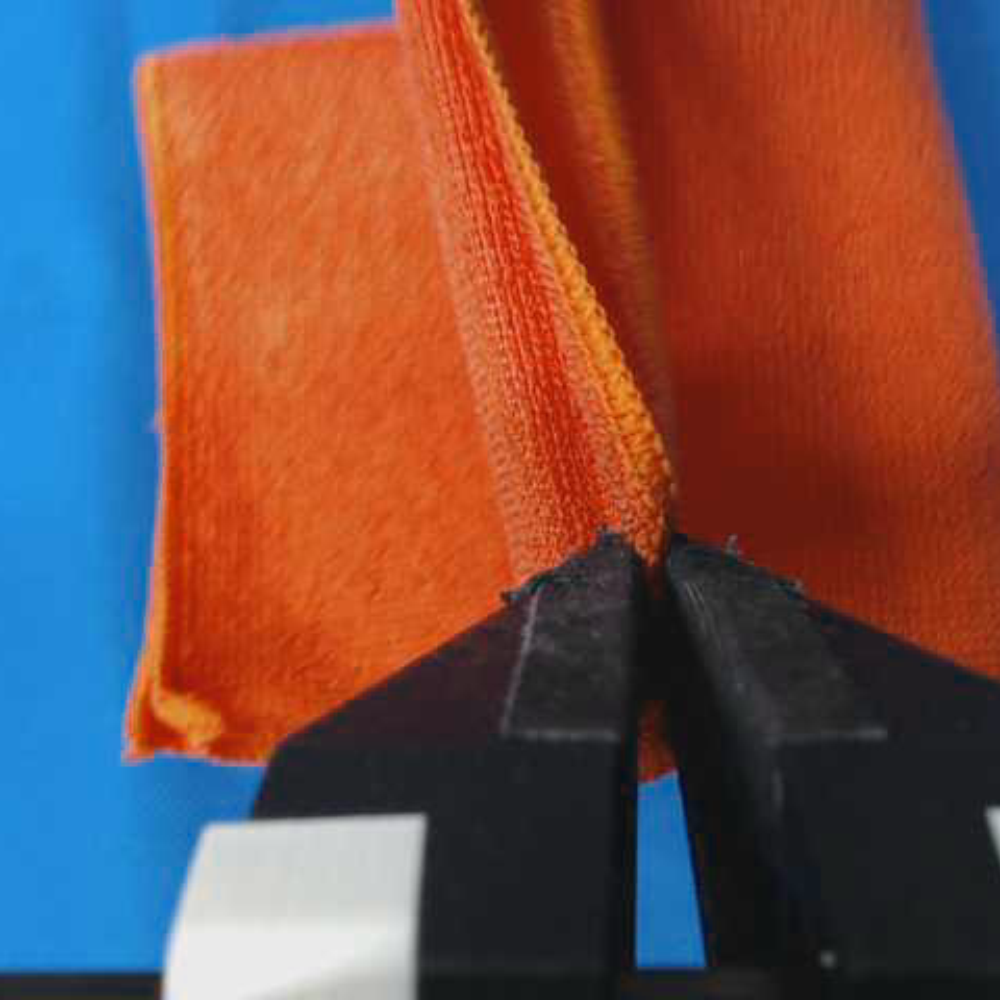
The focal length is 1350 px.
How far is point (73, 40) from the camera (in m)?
0.27
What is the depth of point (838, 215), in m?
0.22
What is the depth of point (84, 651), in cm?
24.9
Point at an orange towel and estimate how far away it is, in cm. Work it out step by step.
Location: (436, 380)
Opposite edges: (160, 395), (988, 320)
Size in the image = sqrt((988 - 160)^2 + (395 - 320)^2) = 831 px
Real size ≈ 14.2 cm
Distance from the camera = focal length * real size / size in the image = 1350 * 14.2 / 831 = 23.1 cm
